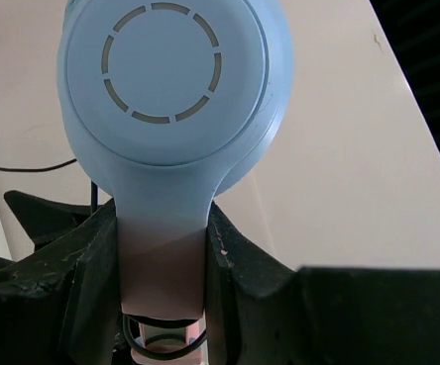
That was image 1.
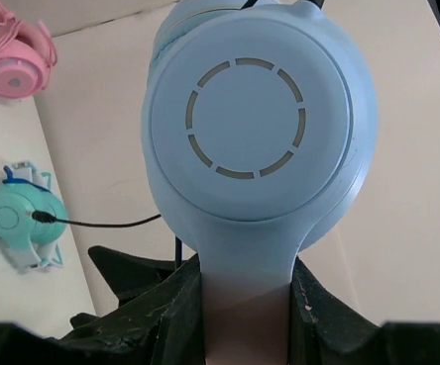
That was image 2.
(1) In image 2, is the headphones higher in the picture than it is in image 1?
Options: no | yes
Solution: no
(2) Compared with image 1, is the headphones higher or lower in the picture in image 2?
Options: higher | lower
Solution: lower
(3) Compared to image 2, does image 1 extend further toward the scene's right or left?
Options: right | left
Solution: right
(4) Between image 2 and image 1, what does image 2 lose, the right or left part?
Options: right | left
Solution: right
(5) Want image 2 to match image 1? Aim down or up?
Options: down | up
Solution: down
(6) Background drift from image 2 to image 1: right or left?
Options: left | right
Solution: left
